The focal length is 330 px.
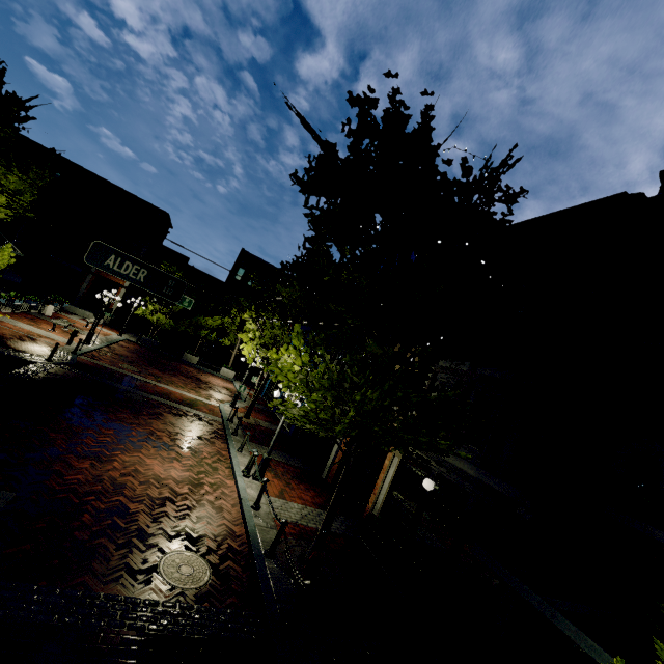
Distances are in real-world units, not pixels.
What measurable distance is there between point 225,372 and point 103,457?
23182mm

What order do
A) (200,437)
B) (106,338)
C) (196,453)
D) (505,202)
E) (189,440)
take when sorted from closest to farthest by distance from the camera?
(505,202)
(196,453)
(189,440)
(200,437)
(106,338)

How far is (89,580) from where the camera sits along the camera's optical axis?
5.29 metres

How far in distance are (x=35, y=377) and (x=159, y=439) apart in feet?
17.6

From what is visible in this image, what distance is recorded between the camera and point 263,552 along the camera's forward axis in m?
7.69

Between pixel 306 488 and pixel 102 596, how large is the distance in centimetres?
841

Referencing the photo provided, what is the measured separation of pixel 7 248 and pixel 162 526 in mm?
15088

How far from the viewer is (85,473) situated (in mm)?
7938

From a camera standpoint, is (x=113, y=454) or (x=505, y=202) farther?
(x=113, y=454)

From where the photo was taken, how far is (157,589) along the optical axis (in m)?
5.66

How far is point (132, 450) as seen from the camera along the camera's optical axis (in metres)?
10.0

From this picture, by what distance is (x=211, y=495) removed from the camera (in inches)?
373

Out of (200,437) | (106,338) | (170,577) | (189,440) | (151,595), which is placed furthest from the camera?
(106,338)

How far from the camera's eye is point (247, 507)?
9352mm

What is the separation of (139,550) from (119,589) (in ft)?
3.35

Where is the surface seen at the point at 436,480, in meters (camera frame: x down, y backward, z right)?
(4.38, -9.77, 3.07)

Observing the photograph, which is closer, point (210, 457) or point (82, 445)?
point (82, 445)

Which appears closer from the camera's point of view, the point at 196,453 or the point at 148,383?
the point at 196,453

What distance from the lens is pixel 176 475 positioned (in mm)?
9719

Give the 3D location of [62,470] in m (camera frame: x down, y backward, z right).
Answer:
(3.20, -7.68, -6.22)

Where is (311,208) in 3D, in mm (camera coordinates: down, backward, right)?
(-2810, -7523, -458)

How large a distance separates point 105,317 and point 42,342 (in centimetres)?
447

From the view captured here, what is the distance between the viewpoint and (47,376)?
12.9 m
